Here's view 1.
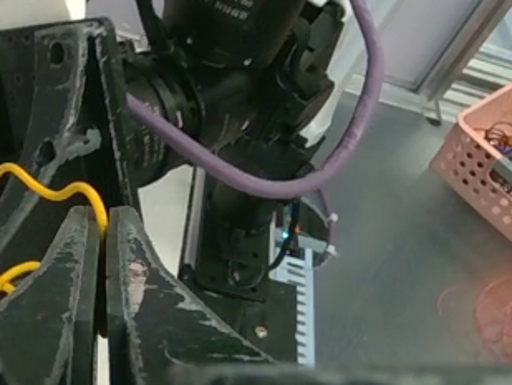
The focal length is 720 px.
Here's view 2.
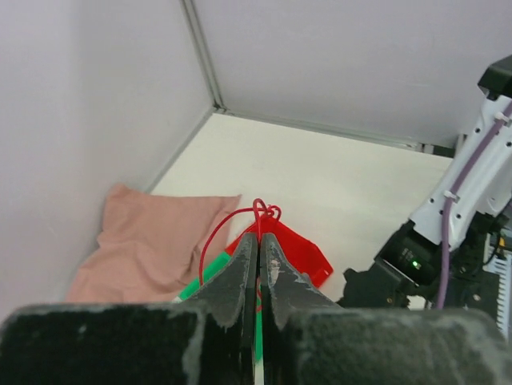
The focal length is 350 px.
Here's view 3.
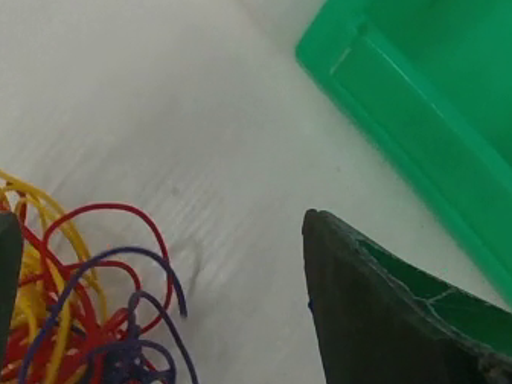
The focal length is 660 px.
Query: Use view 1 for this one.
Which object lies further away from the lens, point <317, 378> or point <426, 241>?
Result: Of the two, point <317, 378> and point <426, 241>, the farther is point <426, 241>.
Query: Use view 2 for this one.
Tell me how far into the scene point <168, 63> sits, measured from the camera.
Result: The camera sees point <168, 63> at a depth of 92.6cm.
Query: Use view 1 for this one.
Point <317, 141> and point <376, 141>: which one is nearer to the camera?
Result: Comparing point <317, 141> and point <376, 141>, the smaller distance from the camera belongs to point <317, 141>.
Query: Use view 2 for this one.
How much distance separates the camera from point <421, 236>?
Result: Seen from the camera, point <421, 236> lies at a depth of 42.6cm.
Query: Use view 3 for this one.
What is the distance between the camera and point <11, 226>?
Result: Point <11, 226> has a depth from the camera of 13.4cm.
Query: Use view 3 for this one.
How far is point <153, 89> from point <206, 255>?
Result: A string stretched from point <153, 89> to point <206, 255> would measure 6.9cm.
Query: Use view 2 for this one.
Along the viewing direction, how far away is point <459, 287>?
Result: Point <459, 287> has a depth from the camera of 63.6cm.
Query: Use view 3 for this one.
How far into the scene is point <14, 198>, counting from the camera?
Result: The camera is separated from point <14, 198> by 25.3cm.
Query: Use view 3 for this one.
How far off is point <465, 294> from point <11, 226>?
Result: In the real scene, point <11, 226> and point <465, 294> are separated by 8.8cm, point to point.
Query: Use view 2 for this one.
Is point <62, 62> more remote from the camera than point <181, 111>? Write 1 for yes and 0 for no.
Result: 0
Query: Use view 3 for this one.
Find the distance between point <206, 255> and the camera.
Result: The camera sees point <206, 255> at a depth of 24.2cm.
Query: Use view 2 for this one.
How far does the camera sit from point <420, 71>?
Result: Point <420, 71> has a depth from the camera of 79.5cm.
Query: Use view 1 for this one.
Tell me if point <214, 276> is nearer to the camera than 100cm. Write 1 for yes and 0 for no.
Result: 1
